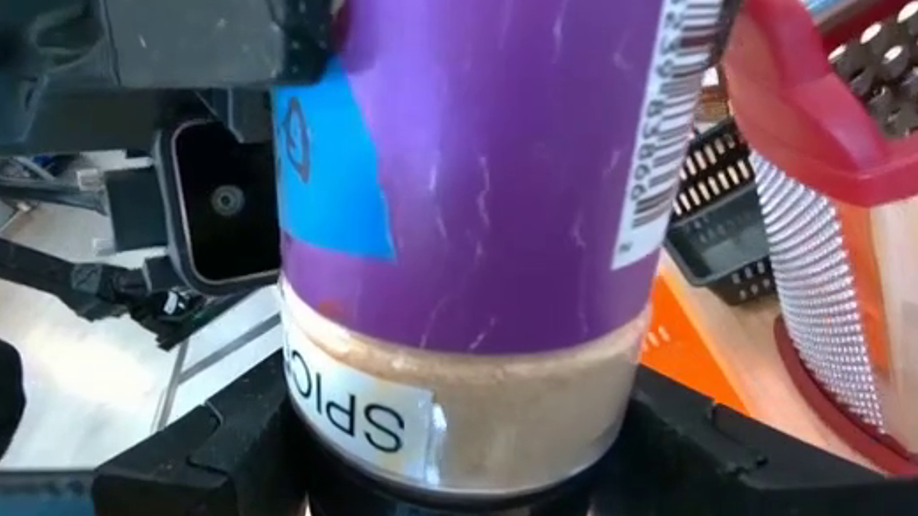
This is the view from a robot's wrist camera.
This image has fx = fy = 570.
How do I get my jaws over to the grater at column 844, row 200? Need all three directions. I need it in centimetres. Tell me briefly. Estimate: 13.2 cm right, 1.2 cm up and 7.2 cm forward.
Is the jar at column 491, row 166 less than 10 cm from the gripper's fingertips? Yep
